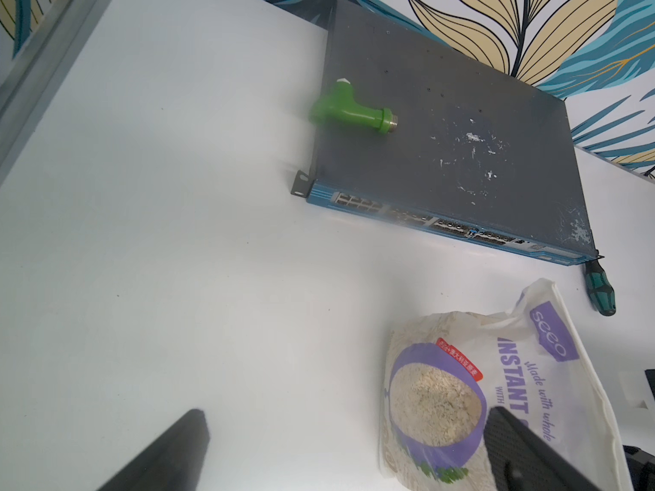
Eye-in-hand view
Gripper pointing at the green tap fitting at (335, 106) with under 40 millimetres of offset from its axis?
Answer:
No.
The bag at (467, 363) right of the gripper?
Answer:
Yes.
How far forward until the jaws are level with the bag? Roughly is fine.
Answer:
89 millimetres.
